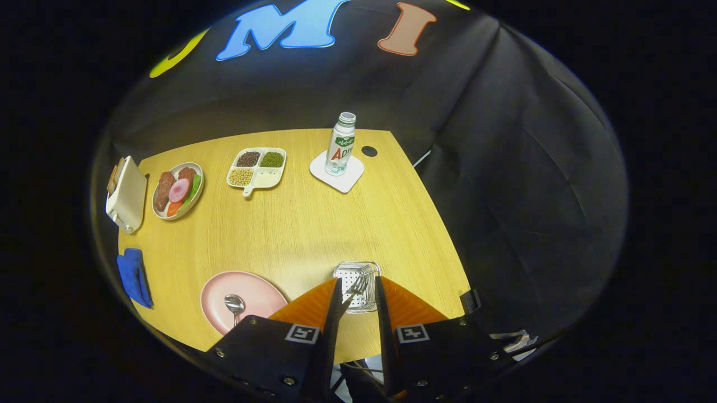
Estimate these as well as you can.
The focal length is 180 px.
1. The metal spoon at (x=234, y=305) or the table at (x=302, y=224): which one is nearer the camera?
The metal spoon
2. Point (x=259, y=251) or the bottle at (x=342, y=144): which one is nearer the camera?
Point (x=259, y=251)
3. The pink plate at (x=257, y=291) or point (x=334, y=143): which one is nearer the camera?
The pink plate at (x=257, y=291)
